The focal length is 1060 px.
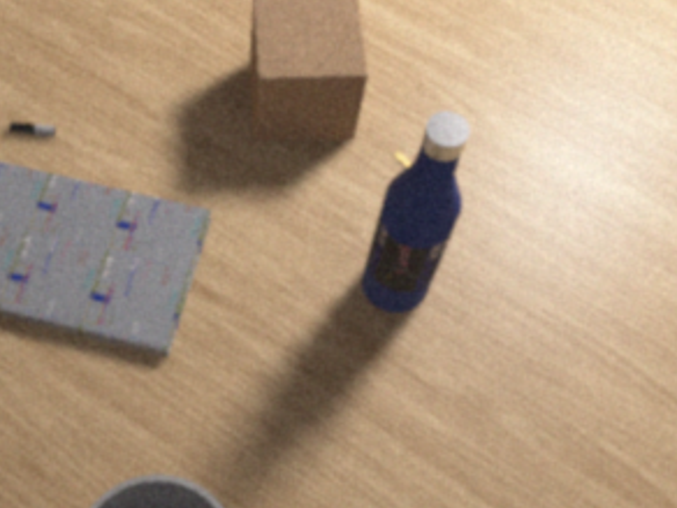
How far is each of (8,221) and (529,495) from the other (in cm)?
50.8

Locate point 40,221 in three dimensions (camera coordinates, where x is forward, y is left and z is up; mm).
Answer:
(938, 269, 30)

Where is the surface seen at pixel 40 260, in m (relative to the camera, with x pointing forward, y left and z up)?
(0.918, 0.264, -0.005)

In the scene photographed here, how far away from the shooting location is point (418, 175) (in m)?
0.798

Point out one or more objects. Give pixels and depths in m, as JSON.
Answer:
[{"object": "book", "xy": [77, 258], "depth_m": 0.923}, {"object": "box", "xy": [307, 66], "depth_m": 0.951}, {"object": "bottle", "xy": [416, 219], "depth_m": 0.822}]

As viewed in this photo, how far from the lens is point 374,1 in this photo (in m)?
1.125

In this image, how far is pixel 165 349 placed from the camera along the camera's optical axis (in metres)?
0.890

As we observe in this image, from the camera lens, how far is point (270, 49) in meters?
0.956

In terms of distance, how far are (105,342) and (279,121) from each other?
265 millimetres

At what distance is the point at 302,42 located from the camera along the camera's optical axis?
0.964m

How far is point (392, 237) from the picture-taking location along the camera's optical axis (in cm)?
85.1

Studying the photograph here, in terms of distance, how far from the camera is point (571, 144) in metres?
1.059

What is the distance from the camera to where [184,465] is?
0.858 metres
